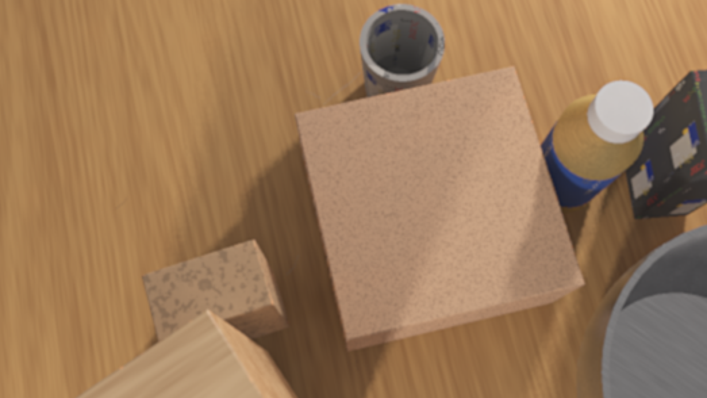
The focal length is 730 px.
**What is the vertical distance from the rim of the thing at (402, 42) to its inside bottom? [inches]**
2.7

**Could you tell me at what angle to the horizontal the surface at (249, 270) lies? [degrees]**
0

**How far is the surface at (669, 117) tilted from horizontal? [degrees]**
90

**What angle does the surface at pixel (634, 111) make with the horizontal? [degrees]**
0

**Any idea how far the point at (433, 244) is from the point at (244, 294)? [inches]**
4.3

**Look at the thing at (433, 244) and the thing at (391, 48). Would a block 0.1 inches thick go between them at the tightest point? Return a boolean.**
true

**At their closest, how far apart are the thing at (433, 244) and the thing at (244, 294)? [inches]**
1.3

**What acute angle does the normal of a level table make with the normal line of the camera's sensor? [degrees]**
16

